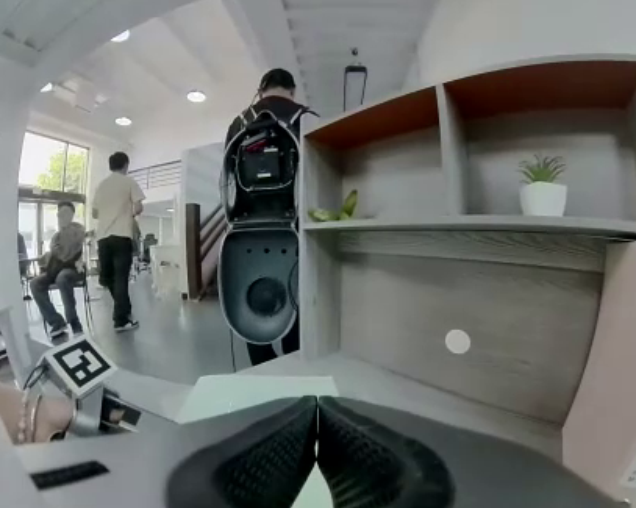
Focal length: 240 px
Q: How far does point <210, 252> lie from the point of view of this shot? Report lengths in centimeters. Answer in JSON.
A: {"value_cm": 337.7}
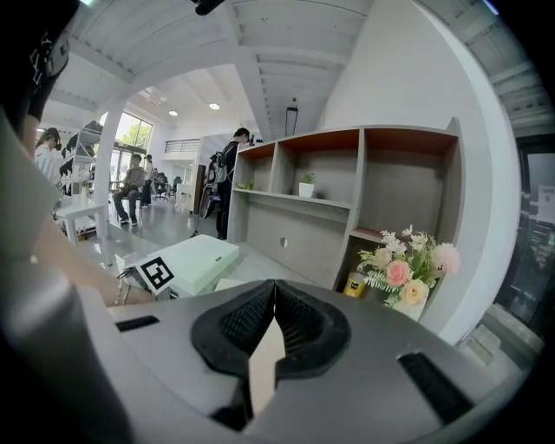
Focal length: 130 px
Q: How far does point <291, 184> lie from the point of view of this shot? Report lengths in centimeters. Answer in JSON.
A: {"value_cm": 57.8}
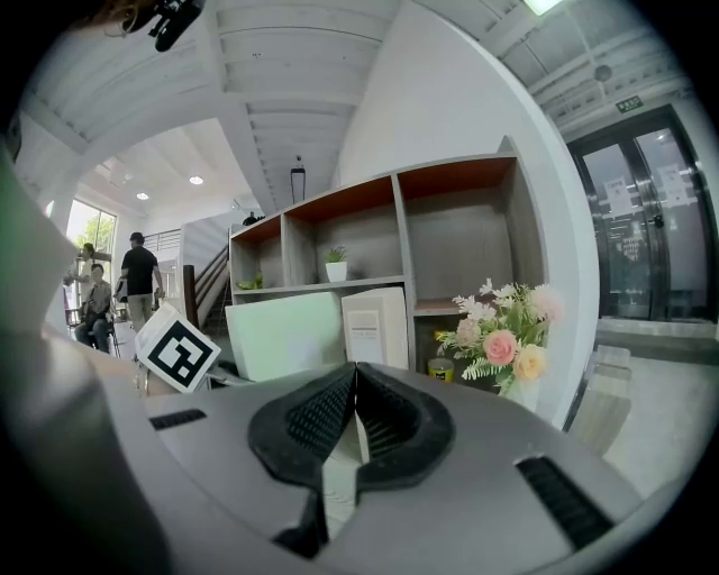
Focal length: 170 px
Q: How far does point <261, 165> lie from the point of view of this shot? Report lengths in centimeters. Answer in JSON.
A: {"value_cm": 195.2}
